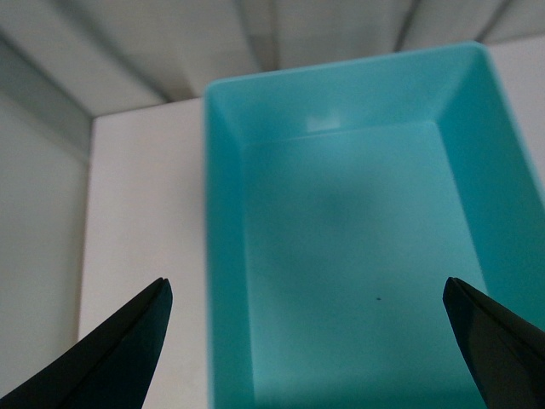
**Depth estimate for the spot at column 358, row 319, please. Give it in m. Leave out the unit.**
0.309

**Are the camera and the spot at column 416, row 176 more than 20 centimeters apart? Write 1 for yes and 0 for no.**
1

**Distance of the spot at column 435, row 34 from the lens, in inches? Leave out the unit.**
14.1

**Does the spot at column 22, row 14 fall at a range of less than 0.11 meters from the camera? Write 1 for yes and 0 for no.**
0

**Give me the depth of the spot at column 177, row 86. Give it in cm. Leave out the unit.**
38.3

